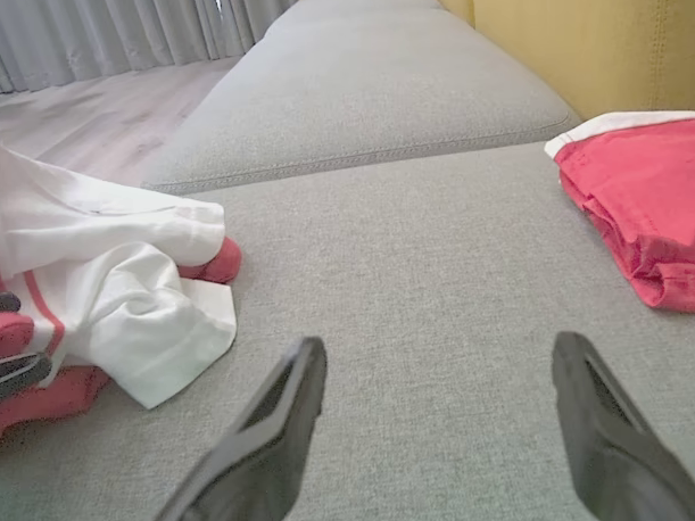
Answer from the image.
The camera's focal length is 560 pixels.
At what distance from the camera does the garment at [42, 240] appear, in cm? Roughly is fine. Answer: 26 cm
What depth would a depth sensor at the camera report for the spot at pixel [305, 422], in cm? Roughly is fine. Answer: 9 cm
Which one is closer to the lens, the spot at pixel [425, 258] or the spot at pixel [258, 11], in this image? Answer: the spot at pixel [425, 258]
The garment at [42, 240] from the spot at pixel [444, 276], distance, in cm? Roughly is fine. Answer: 18 cm
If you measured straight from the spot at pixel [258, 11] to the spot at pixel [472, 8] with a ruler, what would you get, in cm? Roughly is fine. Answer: 226 cm
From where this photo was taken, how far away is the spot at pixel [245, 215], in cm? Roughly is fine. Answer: 41 cm
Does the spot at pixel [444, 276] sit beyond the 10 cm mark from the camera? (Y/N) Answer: Y
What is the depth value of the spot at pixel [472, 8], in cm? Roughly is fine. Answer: 156 cm
